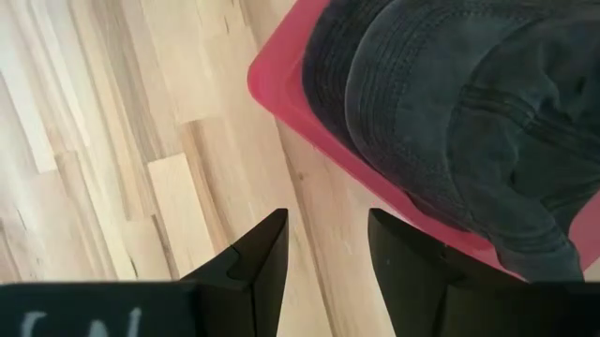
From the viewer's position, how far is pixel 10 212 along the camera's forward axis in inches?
12.55

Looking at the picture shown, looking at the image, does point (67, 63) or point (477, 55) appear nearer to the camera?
point (477, 55)

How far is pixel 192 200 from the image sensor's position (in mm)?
297

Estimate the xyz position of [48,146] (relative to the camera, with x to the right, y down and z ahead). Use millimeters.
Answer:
(-258, -25, 304)

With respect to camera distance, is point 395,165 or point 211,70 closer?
point 395,165

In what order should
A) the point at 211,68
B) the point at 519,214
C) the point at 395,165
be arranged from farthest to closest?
the point at 211,68 > the point at 395,165 > the point at 519,214

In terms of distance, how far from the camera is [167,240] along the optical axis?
1.002 feet

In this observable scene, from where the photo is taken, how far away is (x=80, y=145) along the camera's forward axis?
0.986 ft

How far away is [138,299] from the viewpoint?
0.119 ft

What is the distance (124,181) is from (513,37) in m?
0.34

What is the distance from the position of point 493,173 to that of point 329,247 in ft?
0.53

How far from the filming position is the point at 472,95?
0.17 m

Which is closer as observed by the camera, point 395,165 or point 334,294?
point 395,165

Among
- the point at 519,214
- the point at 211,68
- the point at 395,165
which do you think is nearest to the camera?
the point at 519,214

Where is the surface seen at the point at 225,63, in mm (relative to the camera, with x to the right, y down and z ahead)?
(-70, -99, 276)

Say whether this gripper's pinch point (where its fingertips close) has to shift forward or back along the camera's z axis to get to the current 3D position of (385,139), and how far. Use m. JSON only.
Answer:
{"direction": "forward", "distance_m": 0.088}

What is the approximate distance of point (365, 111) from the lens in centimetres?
20.0

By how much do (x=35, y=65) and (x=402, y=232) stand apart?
1.240 feet

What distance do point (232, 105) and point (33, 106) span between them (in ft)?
0.68

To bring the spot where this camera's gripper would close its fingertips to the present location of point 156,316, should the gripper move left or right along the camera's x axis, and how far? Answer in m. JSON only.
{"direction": "left", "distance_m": 0.027}

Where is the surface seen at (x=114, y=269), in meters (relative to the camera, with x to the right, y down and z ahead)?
(-0.197, 0.103, 0.316)

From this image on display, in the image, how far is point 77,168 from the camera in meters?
0.30

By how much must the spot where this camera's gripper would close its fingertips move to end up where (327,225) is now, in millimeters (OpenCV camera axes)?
(14, 32, 179)

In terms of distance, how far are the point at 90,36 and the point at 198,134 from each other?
139 millimetres

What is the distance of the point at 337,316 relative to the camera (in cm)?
30.0

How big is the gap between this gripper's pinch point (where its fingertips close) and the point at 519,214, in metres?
0.12

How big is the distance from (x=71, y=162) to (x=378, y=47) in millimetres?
311
